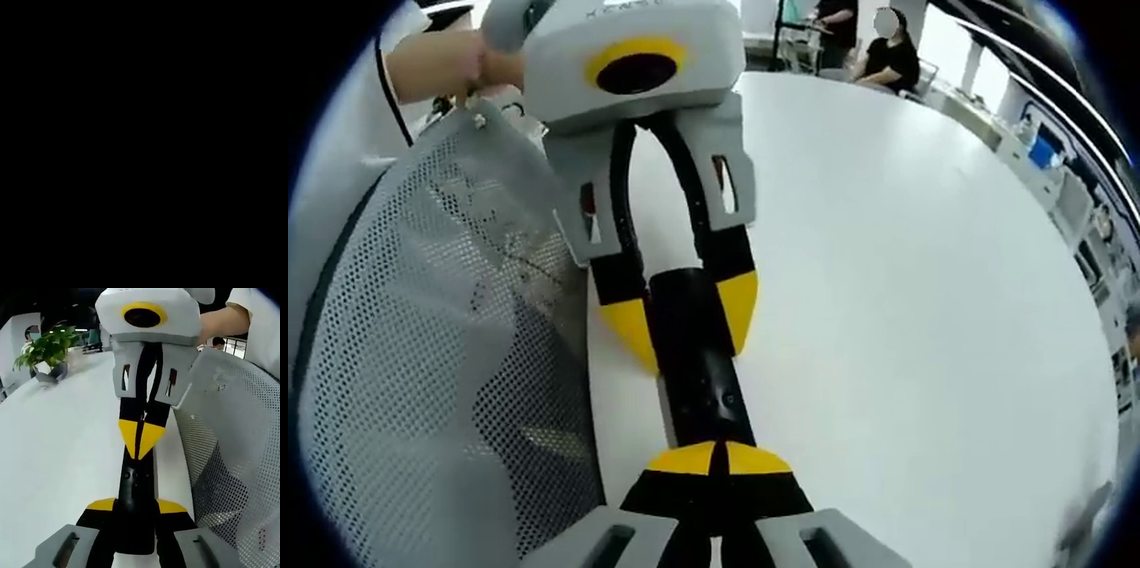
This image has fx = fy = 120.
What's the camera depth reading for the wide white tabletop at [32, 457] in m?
0.158 meters

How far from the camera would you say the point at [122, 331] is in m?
0.085 meters

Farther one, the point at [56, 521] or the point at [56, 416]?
the point at [56, 416]

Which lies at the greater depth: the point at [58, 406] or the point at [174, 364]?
the point at [58, 406]

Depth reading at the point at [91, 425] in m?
0.222 meters

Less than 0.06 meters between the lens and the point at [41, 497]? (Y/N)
N

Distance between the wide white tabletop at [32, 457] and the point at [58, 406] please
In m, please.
0.173 meters

